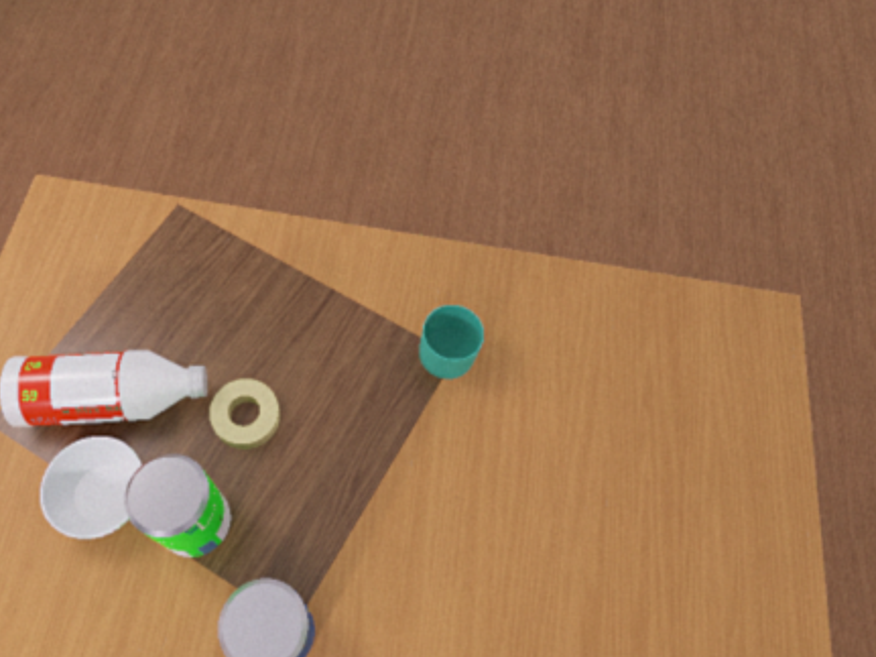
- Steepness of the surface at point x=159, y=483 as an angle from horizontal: 0 degrees
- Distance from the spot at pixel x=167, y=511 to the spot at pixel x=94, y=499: 0.158 m
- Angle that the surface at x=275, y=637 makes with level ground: 0 degrees
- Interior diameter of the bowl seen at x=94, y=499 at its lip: 0.088 m
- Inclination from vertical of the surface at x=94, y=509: 88 degrees
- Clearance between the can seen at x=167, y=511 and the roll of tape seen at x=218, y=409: 0.044 m
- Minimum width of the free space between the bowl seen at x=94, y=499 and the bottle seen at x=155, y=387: 0.018 m
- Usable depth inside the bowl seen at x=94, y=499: 0.032 m
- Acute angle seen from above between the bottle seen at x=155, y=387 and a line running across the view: 6 degrees
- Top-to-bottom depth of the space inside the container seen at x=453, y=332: 0.050 m
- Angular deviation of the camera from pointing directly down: 26 degrees
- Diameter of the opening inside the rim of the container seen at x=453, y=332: 0.058 m
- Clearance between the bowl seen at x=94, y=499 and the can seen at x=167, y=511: 0.013 m
